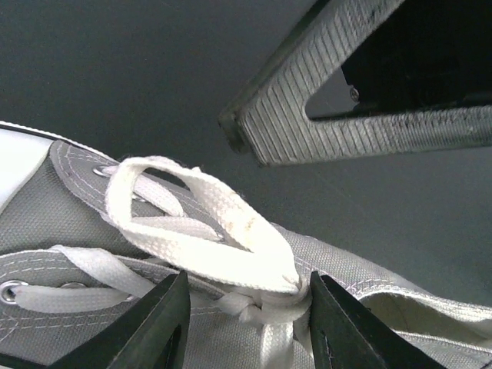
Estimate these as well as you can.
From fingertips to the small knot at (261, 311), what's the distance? 0.9 cm
